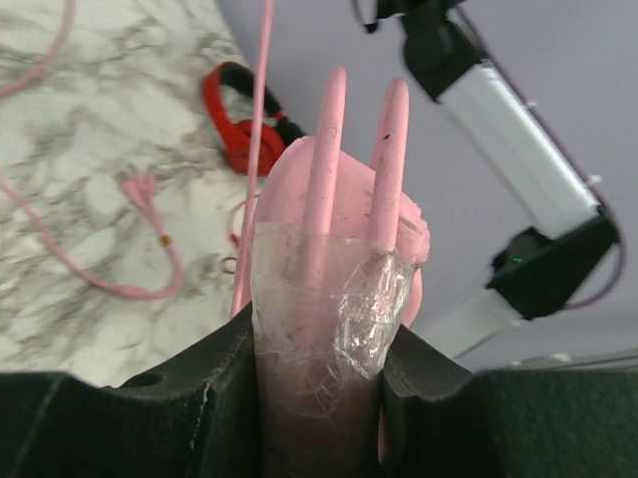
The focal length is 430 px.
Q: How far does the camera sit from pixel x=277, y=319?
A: 8.8 cm
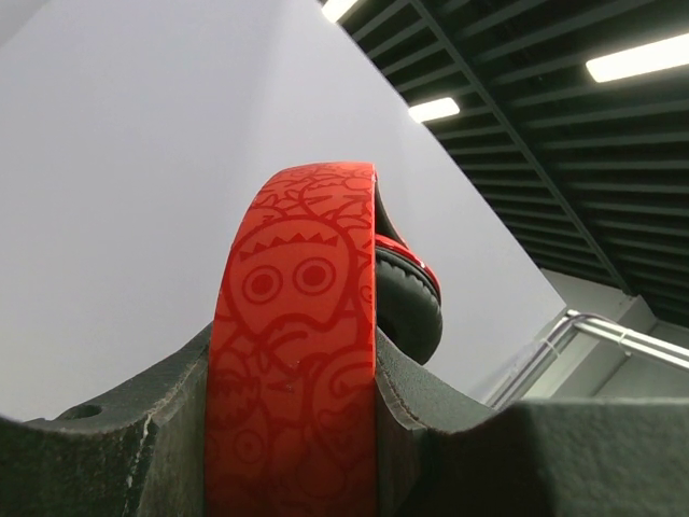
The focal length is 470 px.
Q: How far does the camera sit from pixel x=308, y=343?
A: 9.9 cm
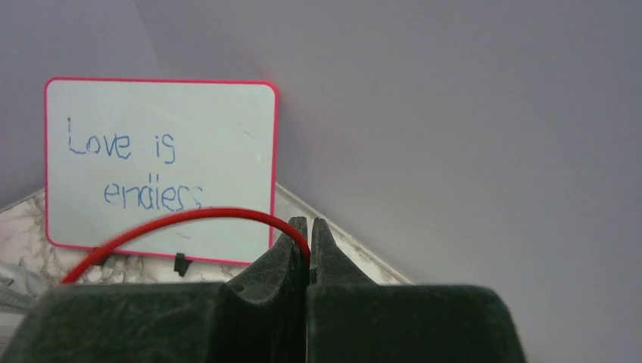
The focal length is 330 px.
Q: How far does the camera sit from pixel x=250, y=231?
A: 53.7 cm
